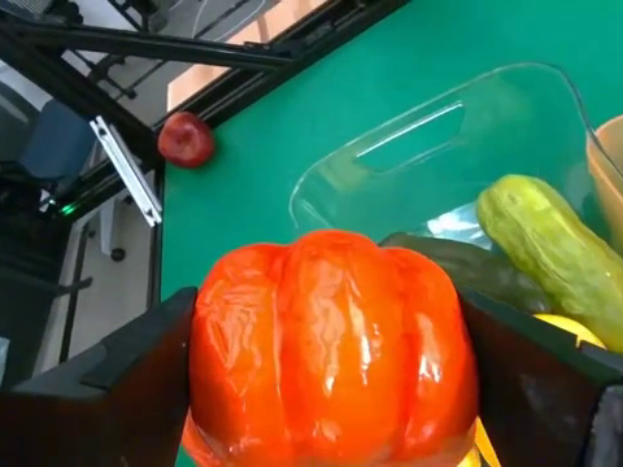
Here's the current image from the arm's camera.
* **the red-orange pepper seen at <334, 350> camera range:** 3.1 inches
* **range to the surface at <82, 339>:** 76.2 inches
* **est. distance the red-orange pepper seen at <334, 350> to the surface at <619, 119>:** 9.3 inches
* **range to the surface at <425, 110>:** 10.2 inches
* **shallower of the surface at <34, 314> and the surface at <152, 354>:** the surface at <152, 354>
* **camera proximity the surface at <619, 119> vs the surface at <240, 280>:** the surface at <240, 280>
